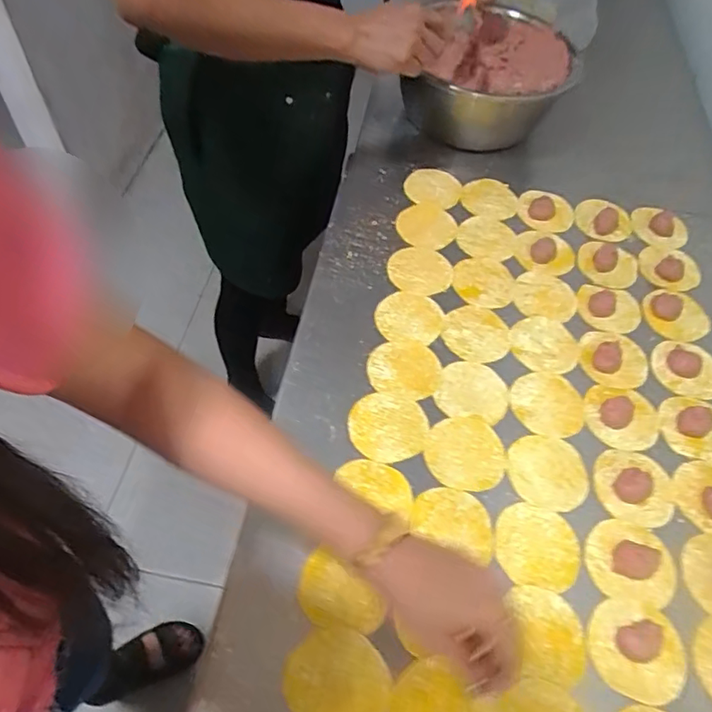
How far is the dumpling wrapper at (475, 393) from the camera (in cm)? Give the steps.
Edges: (433, 395), (508, 395)
Real size ≈ 8.5 cm
Size in the image = 508 - 433 = 75 px
Focal length ≈ 550 px
Depth = focal length * real size / size in the image = 550 * 8.5 / 75 = 62.3 cm
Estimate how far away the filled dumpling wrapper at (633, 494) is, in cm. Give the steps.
Edges: (593, 488), (672, 488)
Real size ≈ 8.2 cm
Size in the image = 672 - 593 = 79 px
Depth = focal length * real size / size in the image = 550 * 8.2 / 79 = 57.1 cm
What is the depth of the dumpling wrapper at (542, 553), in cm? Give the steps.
Edges: (530, 504), (530, 585)
Real size ≈ 7.9 cm
Size in the image = 585 - 504 = 81 px
Depth = focal length * real size / size in the image = 550 * 7.9 / 81 = 53.6 cm
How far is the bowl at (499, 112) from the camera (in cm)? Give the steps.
Edges: (426, 135), (557, 31)
Real size ≈ 26.9 cm
Size in the image = sqrt((557 - 426)^2 + (135 - 31)^2) = 167 px
Depth = focal length * real size / size in the image = 550 * 26.9 / 167 = 88.6 cm
